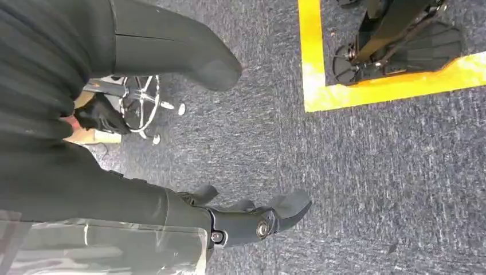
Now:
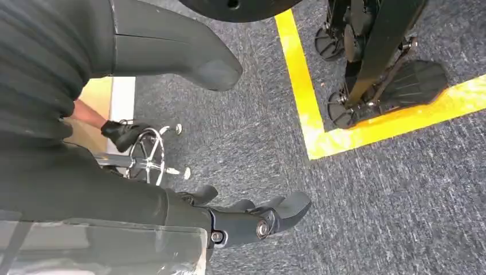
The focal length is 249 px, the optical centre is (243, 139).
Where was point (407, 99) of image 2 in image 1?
[415, 64]
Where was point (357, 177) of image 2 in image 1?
[348, 134]
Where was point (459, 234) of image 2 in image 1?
[426, 195]
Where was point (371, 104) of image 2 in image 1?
[378, 64]
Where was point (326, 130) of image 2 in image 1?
[327, 84]
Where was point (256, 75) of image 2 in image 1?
[263, 13]
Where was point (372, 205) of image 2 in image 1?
[356, 162]
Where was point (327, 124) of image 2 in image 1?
[329, 77]
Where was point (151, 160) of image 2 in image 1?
[145, 92]
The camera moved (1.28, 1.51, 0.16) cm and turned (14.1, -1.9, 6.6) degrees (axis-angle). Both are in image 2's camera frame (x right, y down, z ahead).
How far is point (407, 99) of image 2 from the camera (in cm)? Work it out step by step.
Match in image 1: (415, 64)
Lens distortion: small
With the camera's turn undone = (415, 64) rotated by (-14.1, 1.9, -6.6) degrees = (412, 107)
Parallax in y = 107 - 99 = 8 px, too small to triangulate
Estimated depth ≈ 50.5 cm
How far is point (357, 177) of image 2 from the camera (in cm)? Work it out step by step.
Match in image 1: (348, 134)
Lens distortion: small
With the camera's turn undone = (348, 134) rotated by (-14.1, 1.9, -6.6) degrees = (362, 183)
Parallax in y = 183 - 177 = 6 px, too small to triangulate
Estimated depth ≈ 56.9 cm
